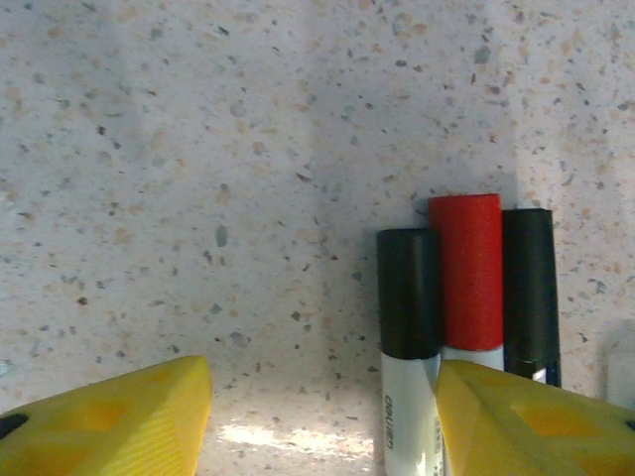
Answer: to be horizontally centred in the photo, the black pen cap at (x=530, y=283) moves left.
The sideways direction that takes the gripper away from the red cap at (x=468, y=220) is left.
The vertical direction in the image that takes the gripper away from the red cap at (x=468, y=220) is down.
